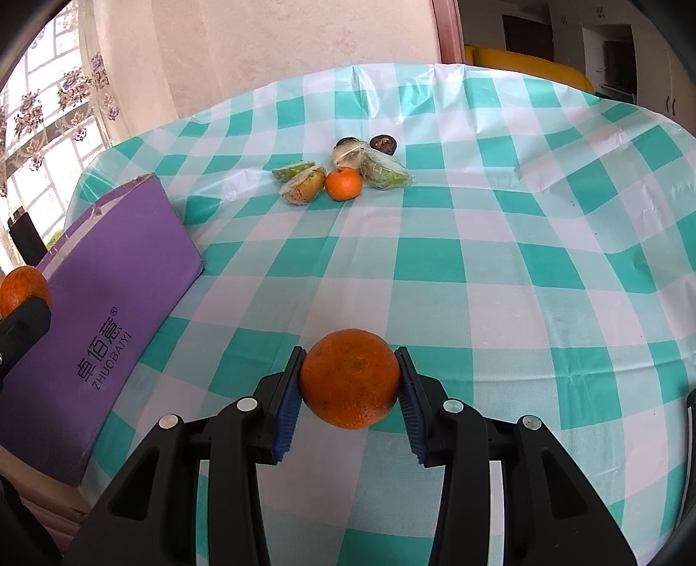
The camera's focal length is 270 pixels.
**Question:** Which is closest to the camera between point <501, 99> and point <218, 325>? Return JSON.
**Answer:** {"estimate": "point <218, 325>"}

**Question:** Which is closest to the camera between point <216, 328> and point <513, 106>? Return JSON.
**Answer:** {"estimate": "point <216, 328>"}

**Question:** Which is closest to the camera between point <133, 319> and point <477, 163>? Return JSON.
**Answer:** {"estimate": "point <133, 319>"}

**Question:** dist point <133, 319> to point <216, 328>, in inches? Round it. Return JSON.
**Answer:** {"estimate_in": 3}

**Question:** How far from the camera would you say point <433, 432> is, in inches? Round it. Return JSON.
**Answer:** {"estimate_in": 3}

**Question:** Point <433, 432> and point <477, 163>: distance, in inches? Round it. Return JSON.
**Answer:** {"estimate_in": 15}

